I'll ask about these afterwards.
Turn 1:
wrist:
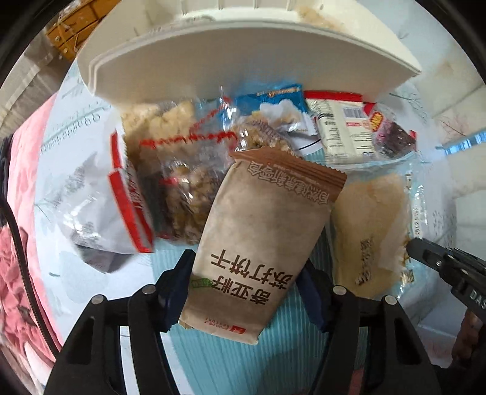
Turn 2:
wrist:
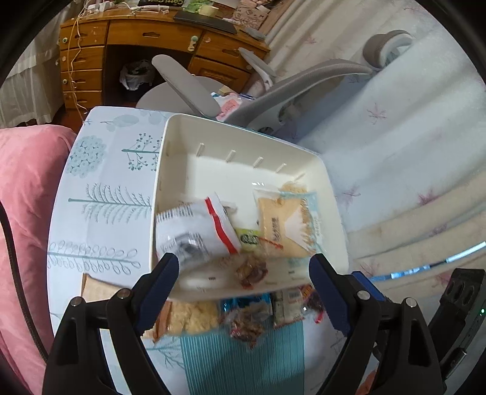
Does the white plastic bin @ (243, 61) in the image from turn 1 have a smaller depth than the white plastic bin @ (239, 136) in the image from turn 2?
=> Yes.
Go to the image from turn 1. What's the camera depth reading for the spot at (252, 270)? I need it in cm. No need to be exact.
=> 8
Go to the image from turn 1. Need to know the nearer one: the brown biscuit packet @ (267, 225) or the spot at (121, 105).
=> brown biscuit packet @ (267, 225)
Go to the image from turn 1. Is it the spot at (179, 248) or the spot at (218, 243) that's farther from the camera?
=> spot at (179, 248)
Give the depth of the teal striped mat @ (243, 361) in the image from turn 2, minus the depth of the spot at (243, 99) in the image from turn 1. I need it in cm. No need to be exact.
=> 9
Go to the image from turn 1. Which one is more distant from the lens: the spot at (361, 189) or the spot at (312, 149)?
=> spot at (312, 149)
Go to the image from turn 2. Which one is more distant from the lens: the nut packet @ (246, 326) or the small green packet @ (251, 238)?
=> small green packet
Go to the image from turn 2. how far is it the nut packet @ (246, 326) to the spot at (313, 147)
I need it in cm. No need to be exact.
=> 54
